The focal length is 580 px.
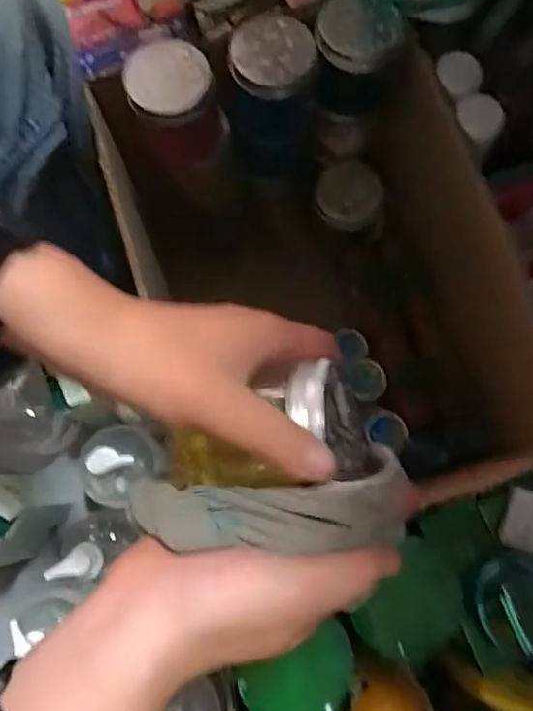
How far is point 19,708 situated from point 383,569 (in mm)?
146

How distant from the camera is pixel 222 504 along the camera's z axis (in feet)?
0.782

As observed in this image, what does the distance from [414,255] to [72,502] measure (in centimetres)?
44.9

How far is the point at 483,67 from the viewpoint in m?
0.482

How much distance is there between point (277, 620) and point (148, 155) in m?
0.440

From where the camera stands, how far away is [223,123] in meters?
0.518

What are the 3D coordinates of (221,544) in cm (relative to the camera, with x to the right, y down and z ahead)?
(-1.8, 7.6, 23.4)

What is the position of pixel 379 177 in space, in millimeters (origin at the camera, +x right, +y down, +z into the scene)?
(108, -171, 556)

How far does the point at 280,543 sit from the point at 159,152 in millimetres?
414

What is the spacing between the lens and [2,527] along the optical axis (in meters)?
0.533

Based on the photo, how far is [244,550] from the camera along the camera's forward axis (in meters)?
0.233

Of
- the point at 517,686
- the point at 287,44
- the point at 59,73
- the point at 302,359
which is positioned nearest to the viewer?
the point at 302,359

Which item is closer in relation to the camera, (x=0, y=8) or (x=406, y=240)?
(x=0, y=8)

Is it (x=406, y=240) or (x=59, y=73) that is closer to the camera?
(x=59, y=73)

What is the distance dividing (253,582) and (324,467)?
51 millimetres

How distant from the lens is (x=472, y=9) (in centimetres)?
45.2

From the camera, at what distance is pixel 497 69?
482 mm

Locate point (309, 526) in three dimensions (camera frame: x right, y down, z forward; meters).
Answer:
(0.017, 0.069, 0.234)

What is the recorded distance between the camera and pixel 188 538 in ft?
0.776

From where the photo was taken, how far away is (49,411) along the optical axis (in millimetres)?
643

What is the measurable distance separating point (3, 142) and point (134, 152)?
0.230 meters

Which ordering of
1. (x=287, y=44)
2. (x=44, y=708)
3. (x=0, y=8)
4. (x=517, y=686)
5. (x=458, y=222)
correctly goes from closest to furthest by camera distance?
(x=44, y=708)
(x=0, y=8)
(x=517, y=686)
(x=287, y=44)
(x=458, y=222)

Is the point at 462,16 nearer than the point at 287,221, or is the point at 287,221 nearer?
the point at 462,16
